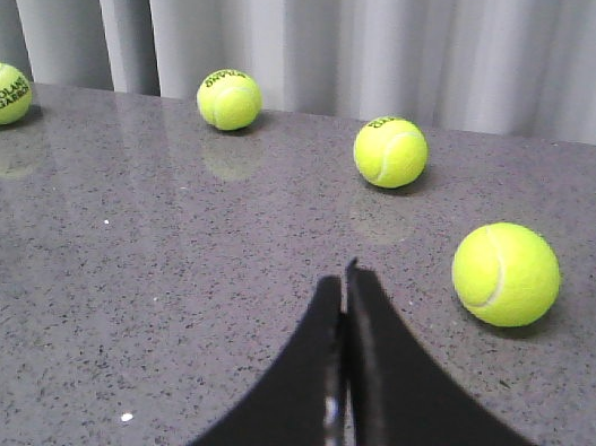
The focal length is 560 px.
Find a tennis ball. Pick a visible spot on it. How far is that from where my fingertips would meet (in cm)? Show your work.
Where the fingertips would meet: pixel (352, 314), depth ~ 11.7 cm
Tennis ball: pixel (506, 273), depth ~ 34.4 cm
Ahead = object depth - fingertip depth = 34.4 - 11.7 = 22.7 cm
Right of the fingertips ~ 10.0 cm
Down from the fingertips ~ 3.7 cm
Straight-line distance = sqrt(ahead**2 + right**2 + down**2) = sqrt(22.7**2 + 10.0**2 + 3.7**2) = 25.1 cm
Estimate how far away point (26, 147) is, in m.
0.570
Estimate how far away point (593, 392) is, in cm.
32.9
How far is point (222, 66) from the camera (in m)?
0.712
